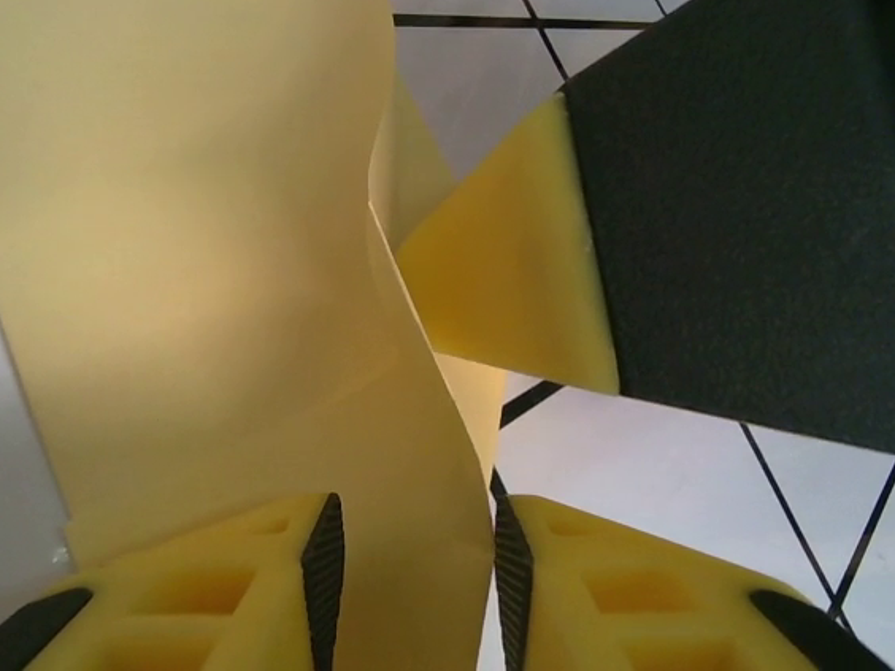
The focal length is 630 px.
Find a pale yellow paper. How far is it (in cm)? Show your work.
Location: (156, 119)
Edges: (3, 328), (386, 246)
Span in pixels = sqrt((386 - 3)**2 + (328 - 246)**2) = 392 px
Actual span ~ 6.7 cm
Distance = focal length * actual span / span in pixels = 630 * 6.7 / 392 = 10.8 cm
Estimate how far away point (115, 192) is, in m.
0.104
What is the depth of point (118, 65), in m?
0.112
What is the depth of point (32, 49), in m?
0.104
